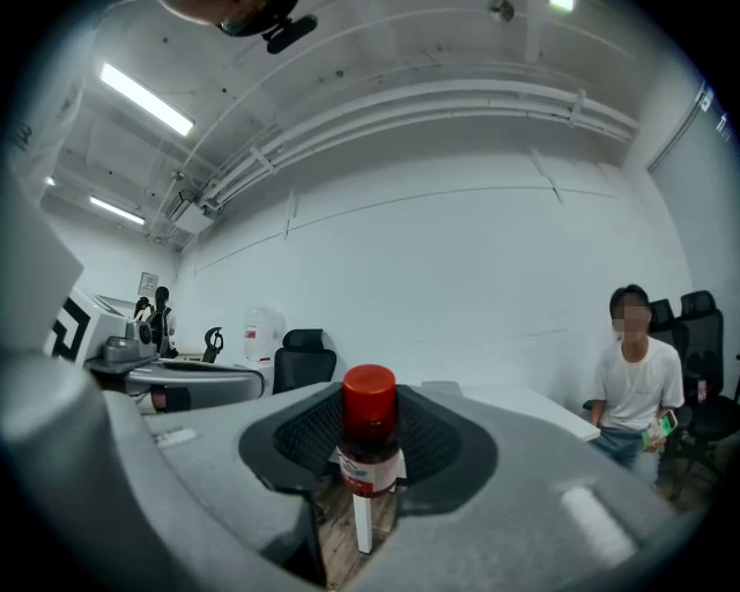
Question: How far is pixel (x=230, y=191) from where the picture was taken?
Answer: approximately 1612mm

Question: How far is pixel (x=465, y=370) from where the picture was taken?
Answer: approximately 923mm

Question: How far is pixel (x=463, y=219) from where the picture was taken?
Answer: approximately 1106mm

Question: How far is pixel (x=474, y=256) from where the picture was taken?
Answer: approximately 1036mm

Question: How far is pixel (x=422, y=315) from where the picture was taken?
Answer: approximately 1075mm

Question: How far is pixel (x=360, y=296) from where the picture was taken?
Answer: approximately 1236mm

